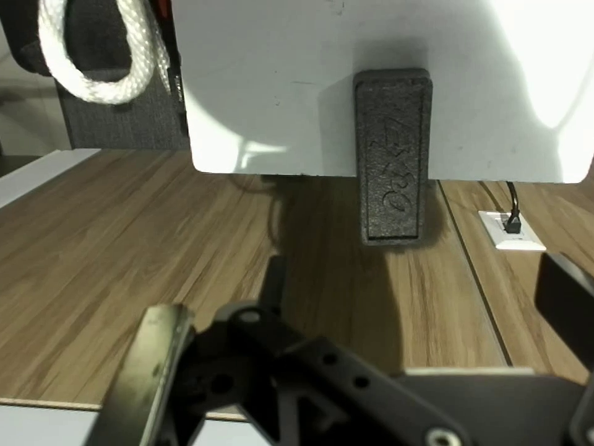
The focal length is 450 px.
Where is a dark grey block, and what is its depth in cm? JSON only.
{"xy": [392, 90], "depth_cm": 28.8}
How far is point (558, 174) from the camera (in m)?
0.330
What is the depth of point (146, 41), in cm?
34.1
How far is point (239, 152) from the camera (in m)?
0.353
